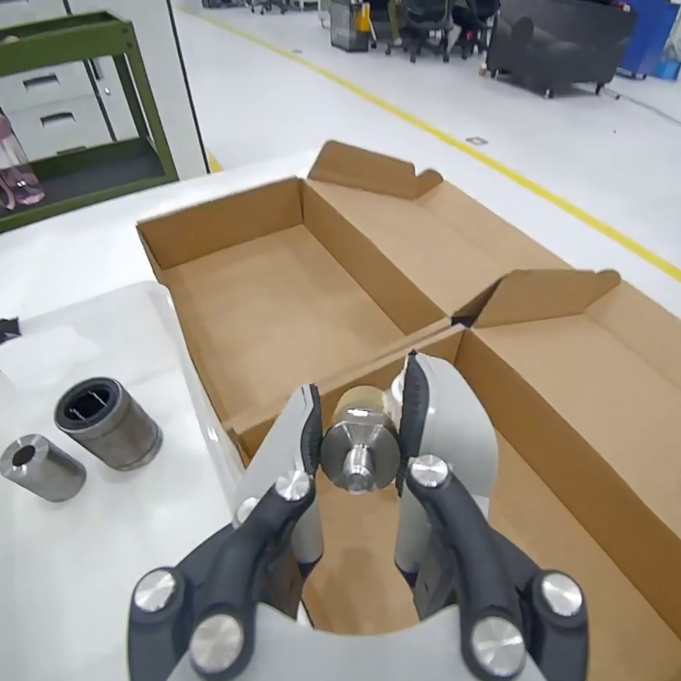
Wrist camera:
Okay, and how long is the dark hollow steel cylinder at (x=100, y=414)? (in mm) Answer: Roughly 84 millimetres.
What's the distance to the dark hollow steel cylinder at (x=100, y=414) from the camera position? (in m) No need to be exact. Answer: Maybe 0.27 metres.
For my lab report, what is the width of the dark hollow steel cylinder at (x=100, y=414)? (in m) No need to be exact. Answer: Around 0.05 metres, I'd say.
